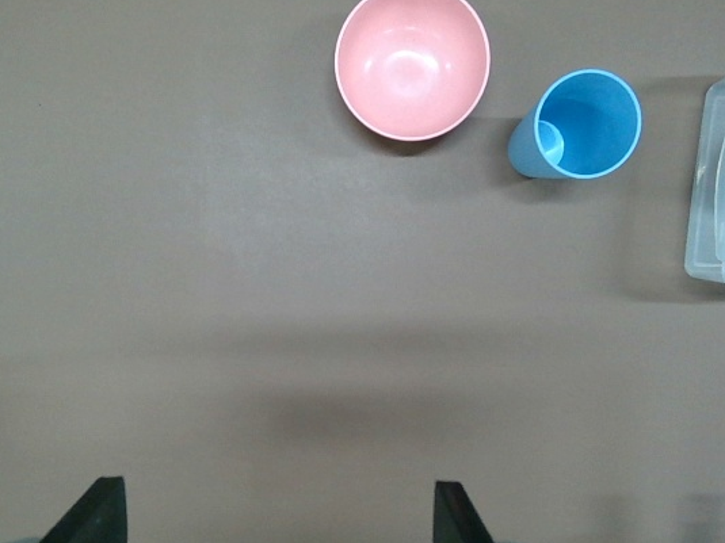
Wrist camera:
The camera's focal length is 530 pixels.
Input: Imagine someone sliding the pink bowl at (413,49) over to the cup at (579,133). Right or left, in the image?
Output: right
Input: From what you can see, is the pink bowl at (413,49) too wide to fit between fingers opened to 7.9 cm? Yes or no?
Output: yes
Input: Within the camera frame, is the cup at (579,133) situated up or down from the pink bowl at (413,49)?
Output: down
